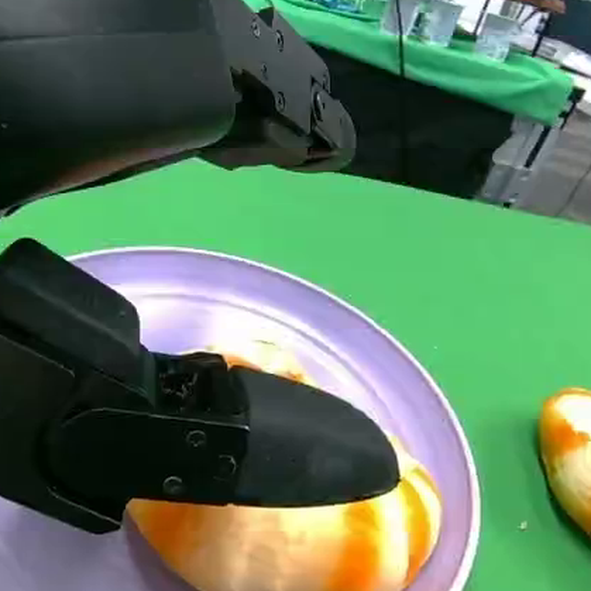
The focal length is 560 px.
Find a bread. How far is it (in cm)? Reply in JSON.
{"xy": [340, 559], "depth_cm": 14.9}
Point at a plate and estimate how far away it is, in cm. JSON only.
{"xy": [7, 562], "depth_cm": 15.5}
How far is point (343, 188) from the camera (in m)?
0.48
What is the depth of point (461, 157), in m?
0.87
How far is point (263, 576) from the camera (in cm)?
14.8
